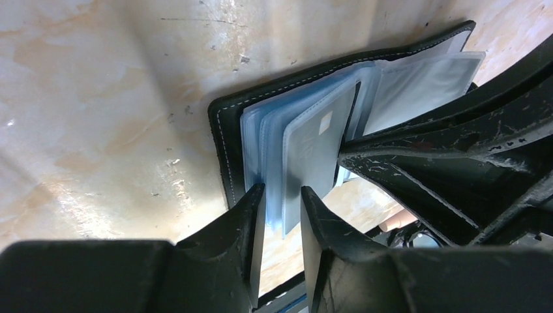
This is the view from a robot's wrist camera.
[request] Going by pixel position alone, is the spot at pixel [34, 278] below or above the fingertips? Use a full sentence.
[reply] In the picture, the spot at pixel [34, 278] is below the fingertips.
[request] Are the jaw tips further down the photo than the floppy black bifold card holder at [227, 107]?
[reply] Yes.
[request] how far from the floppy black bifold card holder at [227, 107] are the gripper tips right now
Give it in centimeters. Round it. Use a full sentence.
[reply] Measured from the fingertips, the floppy black bifold card holder at [227, 107] is 6 cm away.
